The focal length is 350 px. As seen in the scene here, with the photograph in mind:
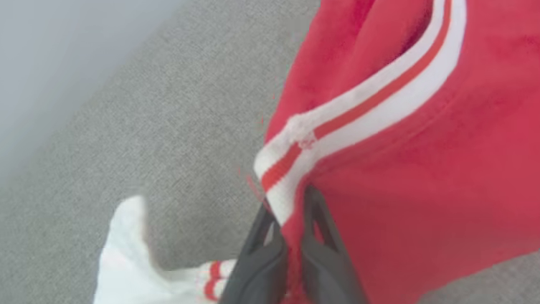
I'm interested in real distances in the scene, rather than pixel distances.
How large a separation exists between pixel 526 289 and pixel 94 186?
28.1 centimetres

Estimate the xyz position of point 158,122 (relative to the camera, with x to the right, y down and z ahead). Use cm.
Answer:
(-8.3, -2.2, 27.3)

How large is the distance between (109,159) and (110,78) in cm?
8.9

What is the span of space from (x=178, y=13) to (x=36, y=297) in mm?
254

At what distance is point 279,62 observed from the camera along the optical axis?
0.250m

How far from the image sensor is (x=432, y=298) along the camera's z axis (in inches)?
6.41

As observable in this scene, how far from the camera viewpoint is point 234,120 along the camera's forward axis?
24.5cm

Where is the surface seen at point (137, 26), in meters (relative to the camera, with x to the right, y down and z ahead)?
(-0.169, -0.160, 0.475)

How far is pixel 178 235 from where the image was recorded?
0.225 m

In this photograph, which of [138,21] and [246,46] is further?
[138,21]

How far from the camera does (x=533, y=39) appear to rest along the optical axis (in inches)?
6.53

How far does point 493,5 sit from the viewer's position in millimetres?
176

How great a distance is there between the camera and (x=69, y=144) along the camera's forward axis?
1.010 feet

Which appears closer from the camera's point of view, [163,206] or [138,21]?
[163,206]

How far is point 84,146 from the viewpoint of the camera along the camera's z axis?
296 mm

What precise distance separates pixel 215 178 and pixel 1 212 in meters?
0.204

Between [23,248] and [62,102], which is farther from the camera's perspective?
[62,102]
